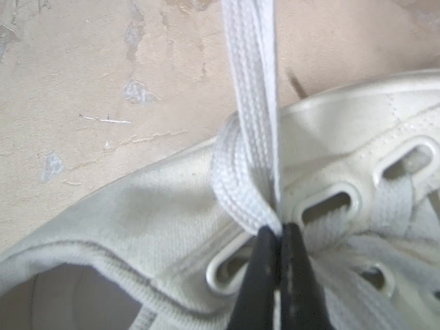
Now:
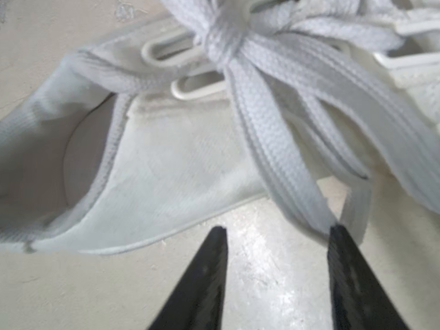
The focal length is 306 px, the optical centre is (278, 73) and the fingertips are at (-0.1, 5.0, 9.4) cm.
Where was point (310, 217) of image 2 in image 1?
out of view
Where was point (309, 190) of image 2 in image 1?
out of view
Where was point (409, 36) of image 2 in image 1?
out of view
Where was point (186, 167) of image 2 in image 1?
out of view
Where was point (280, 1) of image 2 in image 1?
[333, 206]
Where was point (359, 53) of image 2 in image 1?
[405, 287]
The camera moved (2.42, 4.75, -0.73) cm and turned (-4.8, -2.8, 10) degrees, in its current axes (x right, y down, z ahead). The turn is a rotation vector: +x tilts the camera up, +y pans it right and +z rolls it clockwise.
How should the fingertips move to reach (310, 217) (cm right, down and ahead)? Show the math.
Match in image 1: out of view, so can't triangulate
Depth by eye ≈ 9.5 cm
Right of the camera ≈ 1.0 cm
Down from the camera ≈ 4.2 cm
From the fingertips = (right, down, depth) - fingertips = (1.0, 4.2, 9.5) - (-0.1, 5.0, 9.4) = (1.1, -0.8, 0.1) cm
Between the fingers? yes
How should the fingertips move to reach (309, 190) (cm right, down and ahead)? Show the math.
Match in image 1: out of view, so can't triangulate
Depth by eye ≈ 9.2 cm
Right of the camera ≈ 0.9 cm
Down from the camera ≈ 3.3 cm
From the fingertips = (right, down, depth) - fingertips = (0.9, 3.3, 9.2) - (-0.1, 5.0, 9.4) = (1.0, -1.7, -0.2) cm
Between the fingers? maybe
